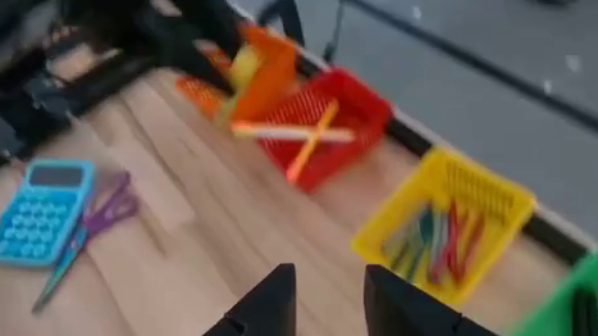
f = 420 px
- The yellow pen at (x=293, y=172) stays put; if you carried the yellow bin at (x=450, y=181) there, would you move it right or left across the image? Return JSON.
- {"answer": "left"}
- So if the arm pushes the gripper 69 centimeters forward, do the fingertips end up past the yellow bin at (x=450, y=181) or not? Return JSON.
- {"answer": true}
- do the fingertips undershoot the yellow pen at (x=293, y=172) when the gripper goes 61 centimeters forward? Return JSON.
- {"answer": false}
